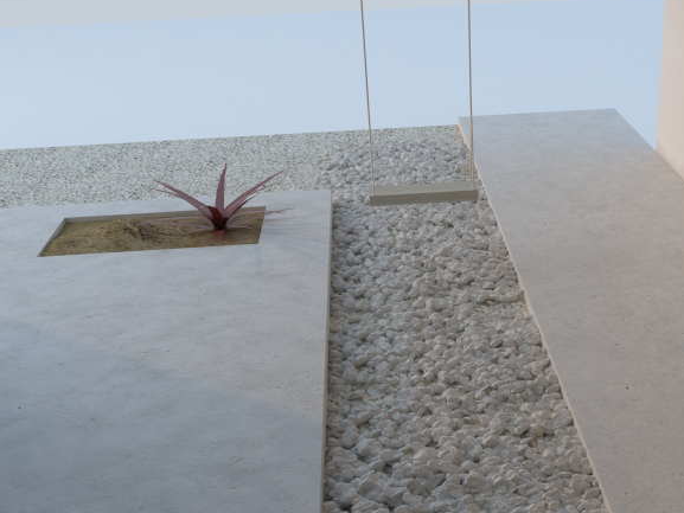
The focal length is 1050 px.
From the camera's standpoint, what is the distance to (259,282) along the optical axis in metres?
4.52

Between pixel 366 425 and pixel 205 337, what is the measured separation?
0.83 meters

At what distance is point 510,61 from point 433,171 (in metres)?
6.53

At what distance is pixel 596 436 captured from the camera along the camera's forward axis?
327 centimetres

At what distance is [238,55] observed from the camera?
13.5 metres

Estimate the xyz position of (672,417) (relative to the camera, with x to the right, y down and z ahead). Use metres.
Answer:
(1.09, 0.53, 3.34)

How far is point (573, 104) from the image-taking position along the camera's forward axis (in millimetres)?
10177

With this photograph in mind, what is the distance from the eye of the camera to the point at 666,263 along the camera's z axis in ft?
14.9

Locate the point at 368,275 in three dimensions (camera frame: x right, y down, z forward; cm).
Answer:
(12, 9, 474)

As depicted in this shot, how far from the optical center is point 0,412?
11.8 feet

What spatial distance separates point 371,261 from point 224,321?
973 millimetres

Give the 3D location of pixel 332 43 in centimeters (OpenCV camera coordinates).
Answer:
(-10, -273, 1390)

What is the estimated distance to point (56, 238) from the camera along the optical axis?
17.3ft

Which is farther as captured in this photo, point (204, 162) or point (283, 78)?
point (283, 78)

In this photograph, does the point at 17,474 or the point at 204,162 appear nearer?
the point at 17,474

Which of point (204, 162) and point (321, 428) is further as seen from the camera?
point (204, 162)

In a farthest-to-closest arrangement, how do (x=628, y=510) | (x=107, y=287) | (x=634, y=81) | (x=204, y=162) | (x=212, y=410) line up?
(x=634, y=81) > (x=204, y=162) > (x=107, y=287) > (x=212, y=410) > (x=628, y=510)

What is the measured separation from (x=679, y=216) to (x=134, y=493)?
3.18 m

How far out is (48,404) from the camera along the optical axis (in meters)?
3.64

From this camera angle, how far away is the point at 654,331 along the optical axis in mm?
3943

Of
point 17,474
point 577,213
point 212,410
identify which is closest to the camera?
point 17,474

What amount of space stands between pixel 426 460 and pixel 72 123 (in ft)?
26.7

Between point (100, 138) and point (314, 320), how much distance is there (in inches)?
253
